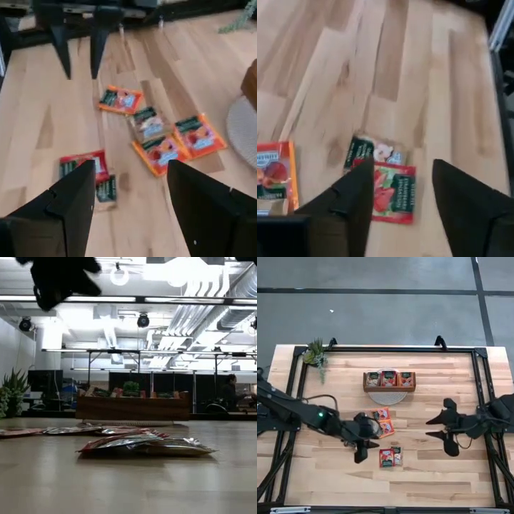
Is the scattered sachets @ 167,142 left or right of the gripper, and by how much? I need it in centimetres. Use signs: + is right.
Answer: 7.7
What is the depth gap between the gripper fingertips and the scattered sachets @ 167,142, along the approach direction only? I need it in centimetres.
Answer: 25.3
